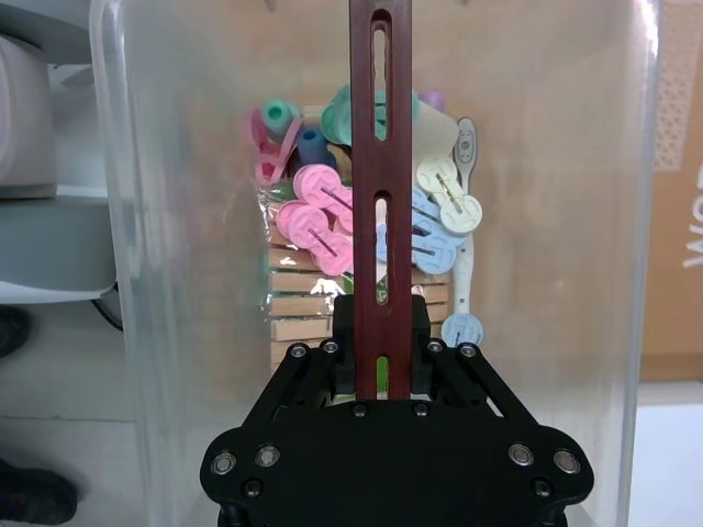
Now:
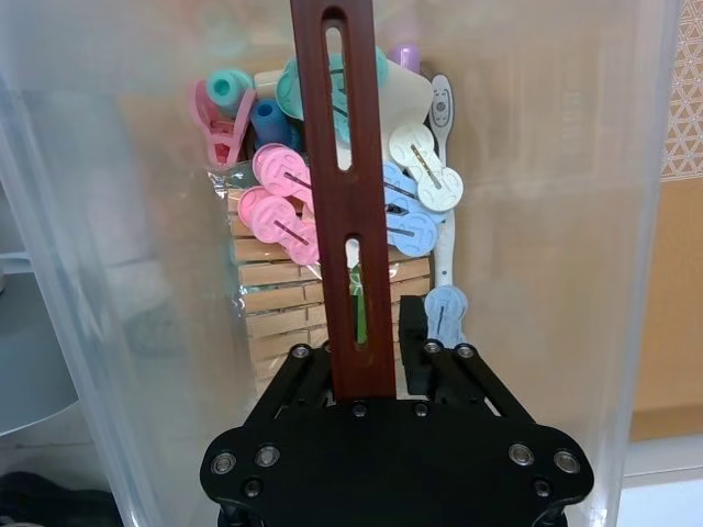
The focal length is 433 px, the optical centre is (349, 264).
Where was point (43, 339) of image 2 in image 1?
[95, 225]
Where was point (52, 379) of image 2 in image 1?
[93, 261]
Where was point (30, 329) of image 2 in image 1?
[89, 212]
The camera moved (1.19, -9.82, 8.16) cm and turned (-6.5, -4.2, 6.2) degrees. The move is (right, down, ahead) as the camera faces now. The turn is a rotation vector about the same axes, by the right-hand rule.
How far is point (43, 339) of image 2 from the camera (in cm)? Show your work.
In image 1: (95, 225)
Lens distortion: small
Without the rotation = (95, 225) rotated by (6.5, 4.2, -6.2) degrees = (128, 203)
Disparity in y = 203 - 339 = -136 px
Pixels from centre = 203 - 264 = -61 px
Depth = (focal length * move down - pixels from centre * move ahead) / disparity = (433 * (-9.82) - (-61) * 8.16) / (-136) = (-4252.06 - (-497.76)) / (-136) = -3754.3 / (-136) = 27.6 cm
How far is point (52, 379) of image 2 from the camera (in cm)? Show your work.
In image 1: (93, 261)
Lens distortion: small
Without the rotation = (93, 261) rotated by (6.5, 4.2, -6.2) degrees = (132, 238)
Disparity in y = 238 - 379 = -141 px
Pixels from centre = 238 - 264 = -26 px
Depth = (focal length * move down - pixels from centre * move ahead) / disparity = (433 * (-9.82) - (-26) * 8.16) / (-141) = (-4252.06 - (-212.16)) / (-141) = -4039.9 / (-141) = 28.7 cm
